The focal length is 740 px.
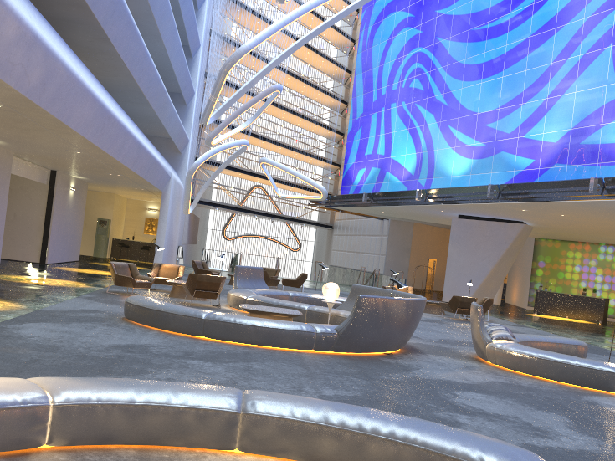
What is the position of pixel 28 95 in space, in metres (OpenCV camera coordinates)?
(-4.41, -2.13, 11.49)

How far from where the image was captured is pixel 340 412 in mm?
5416

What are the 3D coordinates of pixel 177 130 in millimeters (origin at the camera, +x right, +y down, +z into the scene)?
(-5994, -4599, 34047)

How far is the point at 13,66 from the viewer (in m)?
10.4

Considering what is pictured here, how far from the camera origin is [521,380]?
11449 millimetres

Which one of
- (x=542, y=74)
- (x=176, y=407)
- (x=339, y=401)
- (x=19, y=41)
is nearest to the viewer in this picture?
(x=176, y=407)

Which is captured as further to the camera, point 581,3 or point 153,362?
point 581,3

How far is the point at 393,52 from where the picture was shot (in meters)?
38.8

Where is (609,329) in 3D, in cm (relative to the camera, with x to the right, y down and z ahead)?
(1152, 378, 2901)

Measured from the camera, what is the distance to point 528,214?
30.8m

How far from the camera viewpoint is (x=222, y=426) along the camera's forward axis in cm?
532

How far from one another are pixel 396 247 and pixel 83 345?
128 feet

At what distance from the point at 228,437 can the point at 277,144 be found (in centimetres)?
4797

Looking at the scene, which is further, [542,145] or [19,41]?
[542,145]

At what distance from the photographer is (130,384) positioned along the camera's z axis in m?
5.40

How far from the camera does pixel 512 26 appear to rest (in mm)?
29744

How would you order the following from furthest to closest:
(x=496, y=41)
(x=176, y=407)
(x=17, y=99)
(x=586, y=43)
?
(x=496, y=41), (x=586, y=43), (x=17, y=99), (x=176, y=407)

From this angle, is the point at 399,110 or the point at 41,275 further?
the point at 399,110

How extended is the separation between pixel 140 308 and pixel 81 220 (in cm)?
2057

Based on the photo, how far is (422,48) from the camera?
36.0 metres

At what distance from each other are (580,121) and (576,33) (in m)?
3.23

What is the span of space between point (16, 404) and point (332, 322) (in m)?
10.9

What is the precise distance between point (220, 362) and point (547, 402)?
4.22 m
